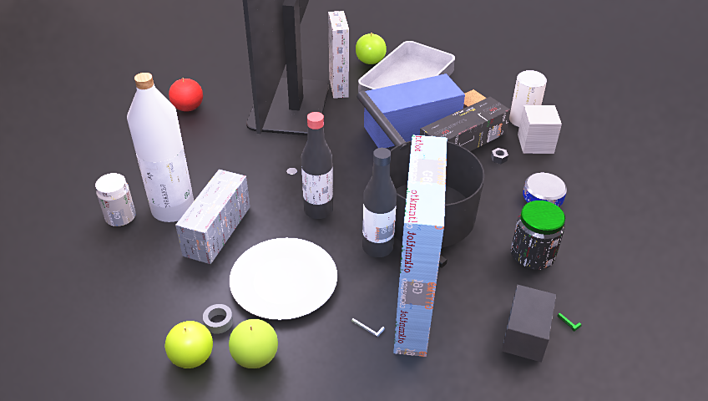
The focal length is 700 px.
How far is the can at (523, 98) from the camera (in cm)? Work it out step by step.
True span ≈ 6.2 cm
Edge pixels: (514, 96), (541, 102)
Apparent span = √((541 − 514)² + (102 − 96)²) = 28 px
Distance = focal length × true span / apparent span = 700 × 6.2 / 28 = 155.0 cm
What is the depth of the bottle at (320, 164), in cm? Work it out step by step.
True span ≈ 5.7 cm
Edge pixels: (301, 166), (331, 164)
Apparent span = √((331 − 301)² + (166 − 164)²) = 30 px
Distance = focal length × true span / apparent span = 700 × 5.7 / 30 = 133.0 cm
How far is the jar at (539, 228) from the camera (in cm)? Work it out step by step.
True span ≈ 12.9 cm
Edge pixels: (528, 268), (547, 201)
Apparent span = √((547 − 528)² + (268 − 201)²) = 70 px
Distance = focal length × true span / apparent span = 700 × 12.9 / 70 = 129.0 cm
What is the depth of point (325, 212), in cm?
140.1
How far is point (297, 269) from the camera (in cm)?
130.2
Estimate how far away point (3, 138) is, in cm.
159.2
